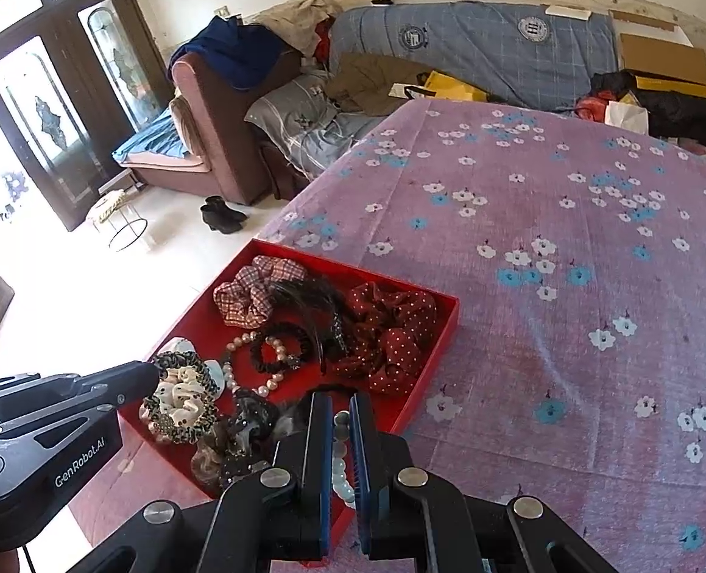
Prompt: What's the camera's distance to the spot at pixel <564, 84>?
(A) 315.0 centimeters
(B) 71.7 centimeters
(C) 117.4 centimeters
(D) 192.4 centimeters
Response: (C)

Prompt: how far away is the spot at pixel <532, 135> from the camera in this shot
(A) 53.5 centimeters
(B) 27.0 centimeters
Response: (A)

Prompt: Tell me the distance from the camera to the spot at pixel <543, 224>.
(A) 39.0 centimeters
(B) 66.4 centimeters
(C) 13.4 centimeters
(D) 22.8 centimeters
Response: (A)

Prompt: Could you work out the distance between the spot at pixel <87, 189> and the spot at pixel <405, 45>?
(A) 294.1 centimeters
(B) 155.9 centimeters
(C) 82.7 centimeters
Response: (A)

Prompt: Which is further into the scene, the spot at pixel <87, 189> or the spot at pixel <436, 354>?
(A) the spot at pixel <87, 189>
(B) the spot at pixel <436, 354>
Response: (A)

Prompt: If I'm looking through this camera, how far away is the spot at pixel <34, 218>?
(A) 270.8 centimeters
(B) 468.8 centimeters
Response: (A)

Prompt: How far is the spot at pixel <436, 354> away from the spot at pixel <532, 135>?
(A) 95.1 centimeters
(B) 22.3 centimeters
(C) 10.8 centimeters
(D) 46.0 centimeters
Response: (D)

